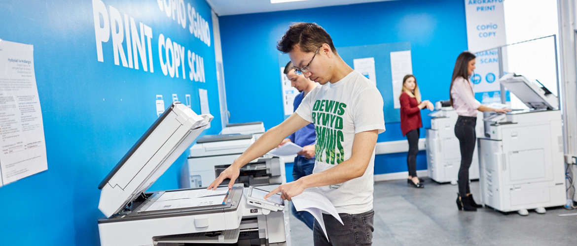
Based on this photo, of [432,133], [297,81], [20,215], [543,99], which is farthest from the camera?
[432,133]

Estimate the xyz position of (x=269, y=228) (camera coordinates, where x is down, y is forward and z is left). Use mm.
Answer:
(400, 1550, 72)

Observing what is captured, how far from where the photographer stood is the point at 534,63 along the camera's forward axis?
479 cm

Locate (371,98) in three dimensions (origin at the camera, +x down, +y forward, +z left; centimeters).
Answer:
(-8, 140, -28)

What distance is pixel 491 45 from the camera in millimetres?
6117

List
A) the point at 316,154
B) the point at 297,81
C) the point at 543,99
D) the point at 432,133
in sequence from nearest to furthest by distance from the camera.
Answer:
the point at 316,154, the point at 297,81, the point at 543,99, the point at 432,133

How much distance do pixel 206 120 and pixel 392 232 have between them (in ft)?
9.10

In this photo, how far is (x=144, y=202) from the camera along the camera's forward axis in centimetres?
152

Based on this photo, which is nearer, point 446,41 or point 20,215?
point 20,215

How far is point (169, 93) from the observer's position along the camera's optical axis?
2.98 meters

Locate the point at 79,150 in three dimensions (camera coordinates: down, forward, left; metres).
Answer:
(0.10, 1.54, 0.79)

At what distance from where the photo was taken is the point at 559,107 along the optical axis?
393 centimetres

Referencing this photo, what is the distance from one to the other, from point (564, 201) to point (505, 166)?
714mm

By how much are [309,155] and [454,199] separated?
285 centimetres

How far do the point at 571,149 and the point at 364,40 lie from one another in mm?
3024

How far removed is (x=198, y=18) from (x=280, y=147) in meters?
2.62

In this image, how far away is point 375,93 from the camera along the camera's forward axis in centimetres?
142

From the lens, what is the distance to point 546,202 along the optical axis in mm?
3963

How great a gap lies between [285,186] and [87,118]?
2.84 feet

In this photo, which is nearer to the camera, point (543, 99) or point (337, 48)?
point (543, 99)

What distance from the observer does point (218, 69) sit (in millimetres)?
5734

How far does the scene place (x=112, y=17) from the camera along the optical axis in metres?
1.98

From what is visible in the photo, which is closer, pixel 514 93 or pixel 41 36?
pixel 41 36
